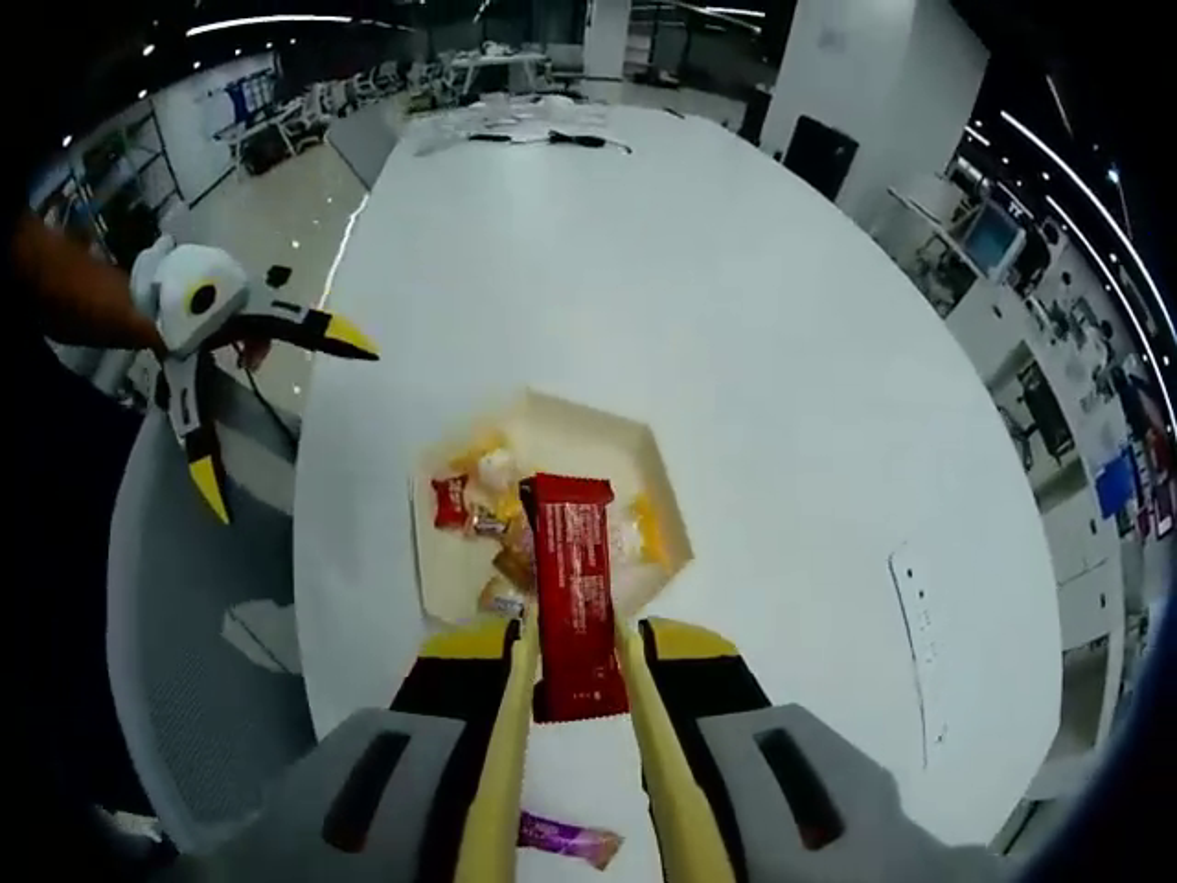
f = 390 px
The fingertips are 6.6 inches off the table.
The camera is 12.0 inches above the table.
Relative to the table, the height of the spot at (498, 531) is 0.6 inches.
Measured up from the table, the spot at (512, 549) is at 0.7 inches.
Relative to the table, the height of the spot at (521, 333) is 0.0 inches.
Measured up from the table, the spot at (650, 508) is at 0.7 inches.
